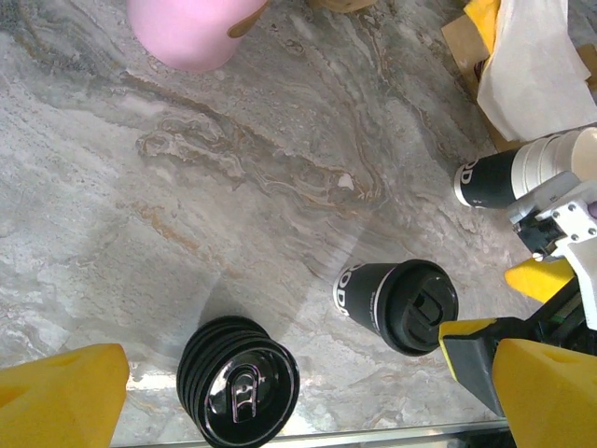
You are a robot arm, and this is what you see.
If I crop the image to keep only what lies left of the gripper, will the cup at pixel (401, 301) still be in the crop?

No

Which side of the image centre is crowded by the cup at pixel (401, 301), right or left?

Right

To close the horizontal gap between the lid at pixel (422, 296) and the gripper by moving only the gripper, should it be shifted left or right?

Right

